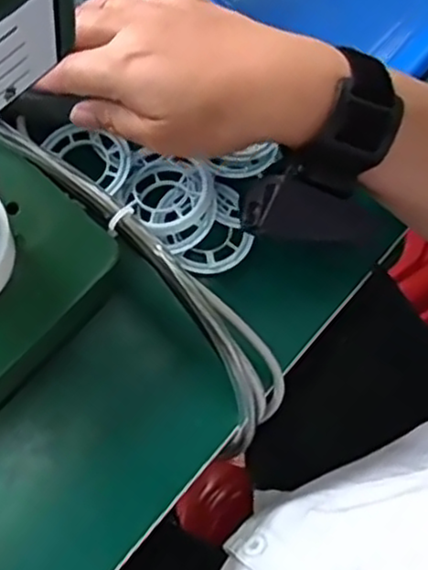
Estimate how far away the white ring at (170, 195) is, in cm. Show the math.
Edge pixels: (127, 195), (214, 195)
Physical span ≈ 5.0 cm
Span in pixels = 214 - 127 = 87 px
Focal length ≈ 680 px
Distance from the camera = focal length × physical span / span in pixels = 680 × 5.0 / 87 = 39.1 cm
